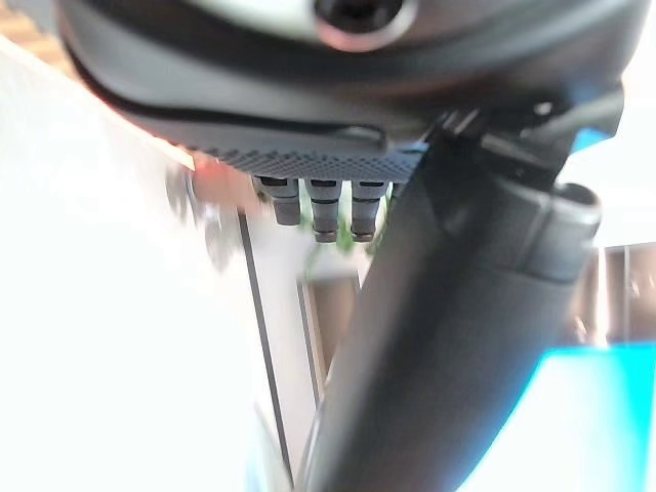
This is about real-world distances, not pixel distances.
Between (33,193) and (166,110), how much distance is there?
0.190 meters

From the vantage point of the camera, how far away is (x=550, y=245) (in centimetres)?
5.3

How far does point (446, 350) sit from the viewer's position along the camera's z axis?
6.2 centimetres

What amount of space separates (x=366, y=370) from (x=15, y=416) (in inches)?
7.75

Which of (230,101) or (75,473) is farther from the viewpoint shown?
(75,473)

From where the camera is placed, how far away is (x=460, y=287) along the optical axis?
0.059m

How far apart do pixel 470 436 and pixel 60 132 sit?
0.915ft

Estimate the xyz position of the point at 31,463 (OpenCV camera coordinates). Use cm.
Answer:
(-16.1, 10.6, 15.7)

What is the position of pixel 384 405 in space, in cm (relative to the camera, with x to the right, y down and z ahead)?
(1.0, 3.3, 7.1)

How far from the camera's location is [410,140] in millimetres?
65

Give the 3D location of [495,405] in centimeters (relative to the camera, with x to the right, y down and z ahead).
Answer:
(3.2, 3.0, 6.4)

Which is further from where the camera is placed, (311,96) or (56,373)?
(56,373)

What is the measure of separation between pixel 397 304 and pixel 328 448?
4.6 centimetres

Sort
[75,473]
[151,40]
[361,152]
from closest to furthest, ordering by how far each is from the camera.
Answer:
[151,40] → [361,152] → [75,473]

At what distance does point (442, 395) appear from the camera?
0.065 m

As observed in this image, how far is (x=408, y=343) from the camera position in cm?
6.6

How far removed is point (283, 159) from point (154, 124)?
0.091 feet

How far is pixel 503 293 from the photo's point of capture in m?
0.057

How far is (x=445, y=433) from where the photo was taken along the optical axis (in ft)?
0.221

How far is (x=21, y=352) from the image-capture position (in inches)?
6.42

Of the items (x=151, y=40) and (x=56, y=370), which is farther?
(x=56, y=370)

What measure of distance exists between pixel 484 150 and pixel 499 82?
0.011 m

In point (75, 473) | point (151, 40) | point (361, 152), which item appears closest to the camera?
point (151, 40)
